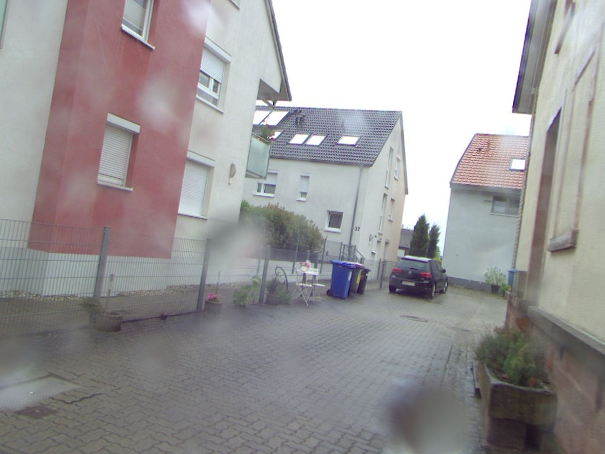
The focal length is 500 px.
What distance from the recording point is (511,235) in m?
28.2

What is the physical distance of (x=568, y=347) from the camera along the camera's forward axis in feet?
15.0

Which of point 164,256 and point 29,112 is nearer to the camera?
point 29,112

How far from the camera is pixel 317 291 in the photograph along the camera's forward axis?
1464 centimetres

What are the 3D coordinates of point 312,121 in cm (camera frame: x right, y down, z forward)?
(66, -647, 3215)

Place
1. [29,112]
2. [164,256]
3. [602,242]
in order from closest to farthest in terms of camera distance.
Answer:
[602,242] < [29,112] < [164,256]

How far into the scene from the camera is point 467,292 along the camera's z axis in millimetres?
24316

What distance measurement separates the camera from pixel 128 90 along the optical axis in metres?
9.66

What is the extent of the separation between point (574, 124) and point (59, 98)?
792 centimetres

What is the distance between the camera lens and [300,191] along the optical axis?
1118 inches

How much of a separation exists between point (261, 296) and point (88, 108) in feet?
16.7

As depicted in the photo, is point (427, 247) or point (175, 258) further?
point (427, 247)

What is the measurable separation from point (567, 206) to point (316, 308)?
23.8 feet

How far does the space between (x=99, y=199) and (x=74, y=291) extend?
5.44 ft

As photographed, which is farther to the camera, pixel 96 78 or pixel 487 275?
pixel 487 275

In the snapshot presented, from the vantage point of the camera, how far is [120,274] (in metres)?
10.1

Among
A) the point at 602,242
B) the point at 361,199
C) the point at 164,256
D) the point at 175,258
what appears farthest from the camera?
the point at 361,199

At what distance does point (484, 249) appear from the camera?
94.2 feet

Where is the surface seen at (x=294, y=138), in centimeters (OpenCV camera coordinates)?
(-47, -518, 3057)

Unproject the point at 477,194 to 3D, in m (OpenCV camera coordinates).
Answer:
(10.18, -1.83, 29.14)

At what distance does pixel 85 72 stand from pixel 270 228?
30.7 ft

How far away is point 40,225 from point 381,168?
2254 cm

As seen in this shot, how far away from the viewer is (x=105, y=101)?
9.15m
